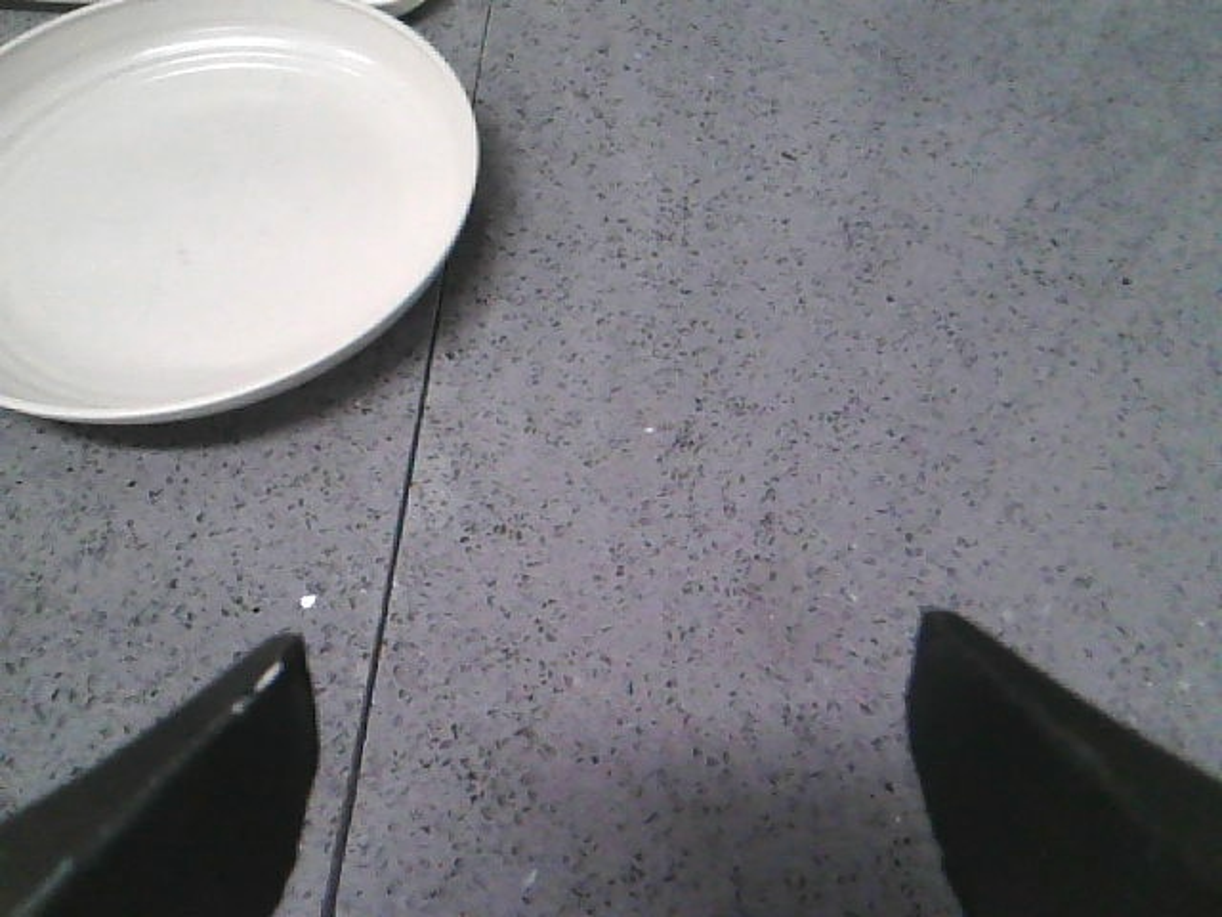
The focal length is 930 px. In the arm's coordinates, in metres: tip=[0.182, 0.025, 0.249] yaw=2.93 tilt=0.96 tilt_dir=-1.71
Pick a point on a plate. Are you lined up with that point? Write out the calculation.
Plate: pixel (239, 176)
Where the gripper would land, going straight down: (680, 872)
Gap right in the image: about -0.143 m
Gap up in the image: about 0.234 m
Image right, in the arm's axes = (cos(yaw), sin(yaw)) = (cos(2.93), sin(2.93)) = (-0.978, 0.210)
Image up, in the arm's axes = (-sin(yaw), cos(yaw)) = (-0.210, -0.978)
Move = gap right * image right + gap up * image up = -0.143 * (-0.978, 0.210) + 0.234 * (-0.210, -0.978) = (0.091, -0.259) m
Goal = tip + move = (0.182, 0.025) + (0.091, -0.259) = (0.273, -0.234) m
Distance to move = sqrt(0.091^2 + (-0.259)^2) = 0.275 m
Lined up (within 0.02 m)? 0.275 >= 0.02, so no
